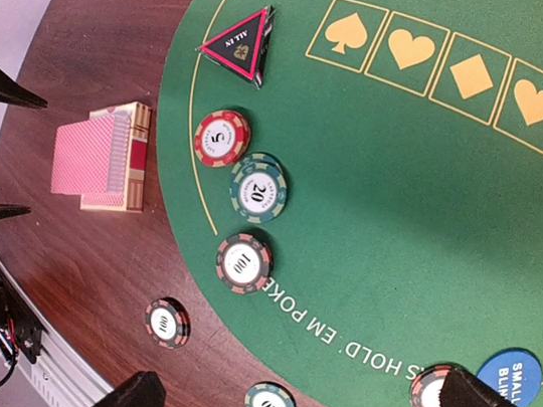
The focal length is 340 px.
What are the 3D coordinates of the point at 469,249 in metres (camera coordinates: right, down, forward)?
(0.118, 0.027, 0.179)

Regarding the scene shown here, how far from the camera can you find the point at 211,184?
0.247 meters

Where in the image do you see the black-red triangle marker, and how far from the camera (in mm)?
(239, 45), 235 mm

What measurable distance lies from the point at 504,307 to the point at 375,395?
0.332 feet

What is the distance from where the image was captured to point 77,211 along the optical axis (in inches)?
12.29

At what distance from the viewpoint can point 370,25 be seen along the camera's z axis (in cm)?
20.9

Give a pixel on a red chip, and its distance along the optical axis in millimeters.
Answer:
(221, 138), 231 millimeters

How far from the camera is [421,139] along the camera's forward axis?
194mm

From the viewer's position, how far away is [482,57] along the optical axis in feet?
0.589

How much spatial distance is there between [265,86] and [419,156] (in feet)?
0.384

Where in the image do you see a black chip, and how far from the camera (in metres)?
(244, 262), 0.222 metres

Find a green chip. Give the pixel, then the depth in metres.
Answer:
(258, 187), 0.225 metres

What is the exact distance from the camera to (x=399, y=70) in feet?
0.658

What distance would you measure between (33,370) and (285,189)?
425 millimetres

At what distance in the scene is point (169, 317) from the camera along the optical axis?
25.1 cm

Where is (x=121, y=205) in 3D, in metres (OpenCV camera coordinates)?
(-0.122, 0.001, 0.260)

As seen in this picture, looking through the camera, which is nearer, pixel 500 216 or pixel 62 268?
pixel 500 216

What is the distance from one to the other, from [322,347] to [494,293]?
0.380 feet

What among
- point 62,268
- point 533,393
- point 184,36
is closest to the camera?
point 533,393

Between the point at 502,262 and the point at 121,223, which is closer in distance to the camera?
the point at 502,262

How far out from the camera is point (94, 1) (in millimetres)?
341
